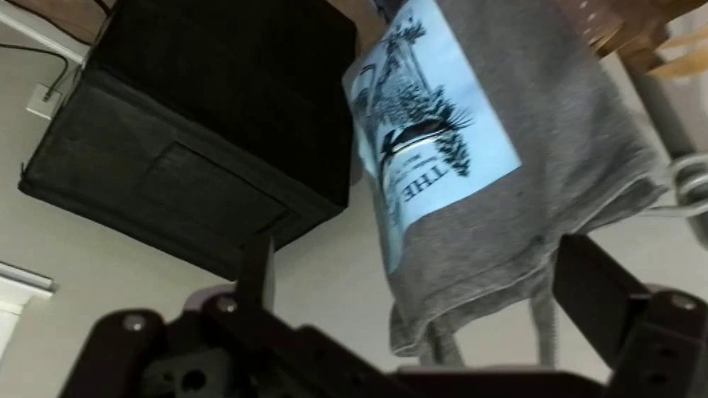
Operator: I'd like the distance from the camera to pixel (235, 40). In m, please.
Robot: 1.196 metres.
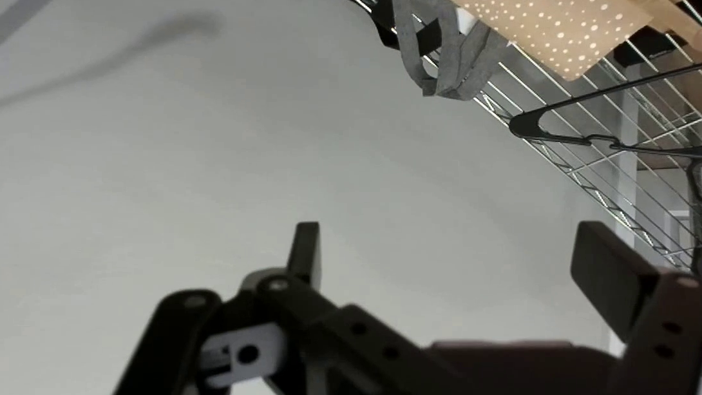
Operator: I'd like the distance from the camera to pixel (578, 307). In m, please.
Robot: 0.912 metres.
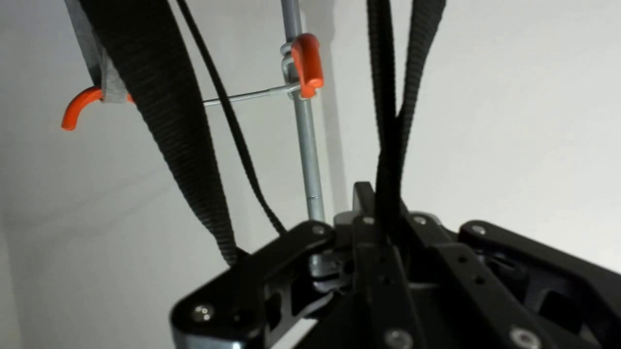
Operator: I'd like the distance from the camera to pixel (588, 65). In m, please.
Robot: 0.537 metres.
